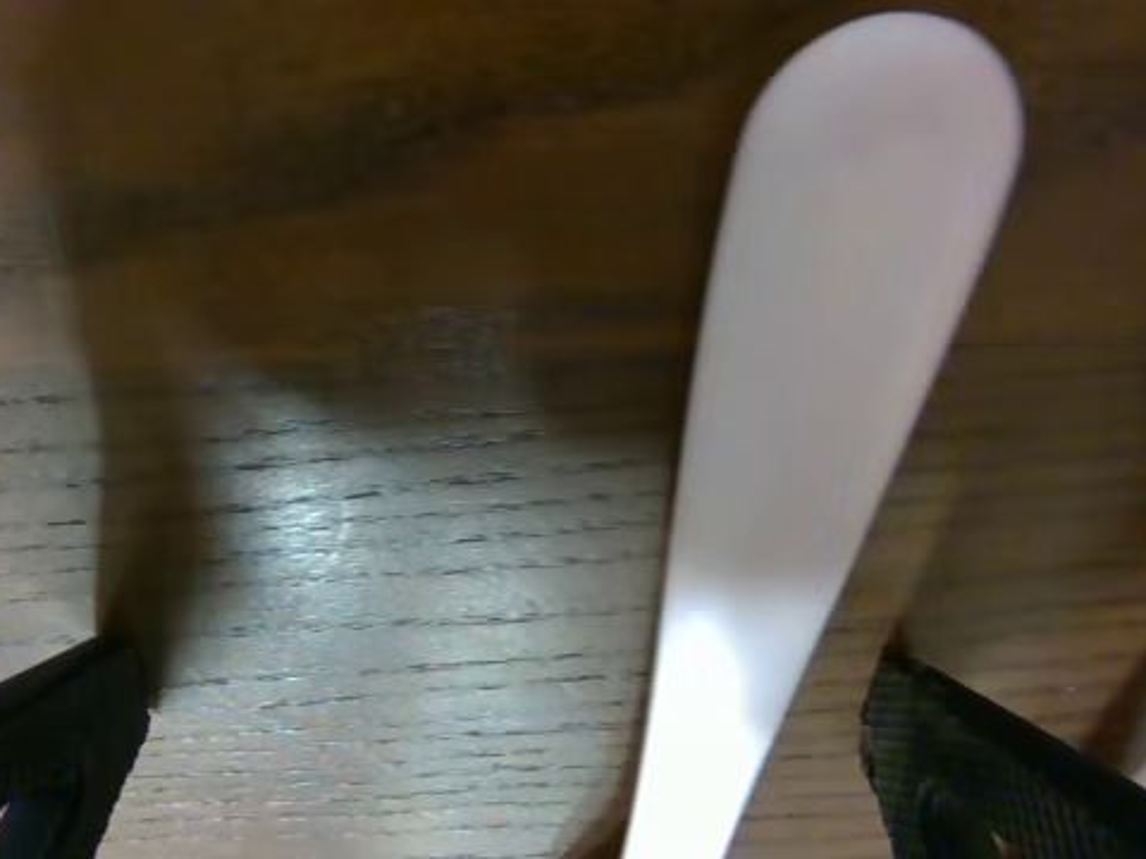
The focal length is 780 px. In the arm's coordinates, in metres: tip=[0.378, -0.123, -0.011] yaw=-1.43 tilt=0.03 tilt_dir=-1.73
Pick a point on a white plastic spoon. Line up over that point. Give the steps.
White plastic spoon: pixel (879, 144)
Spot straight below the gripper: (497, 701)
Gap right in the picture: about 0.031 m
Gap up in the picture: about 0.066 m
Picture right, in the arm's axes = (cos(yaw), sin(yaw)) = (cos(-1.43), sin(-1.43)) = (0.140, -0.990)
Picture up, in the arm's axes = (-sin(yaw), cos(yaw)) = (0.990, 0.140)
Move = gap right * picture right + gap up * picture up = 0.031 * (0.140, -0.990) + 0.066 * (0.990, 0.140) = (0.070, -0.021) m
New position = tip + move = (0.378, -0.123) + (0.070, -0.021) = (0.448, -0.144) m
Distance to move = sqrt(0.070^2 + (-0.021)^2) = 0.073 m
Lined up already (within 0.02 m)? 0.073 >= 0.02, so no
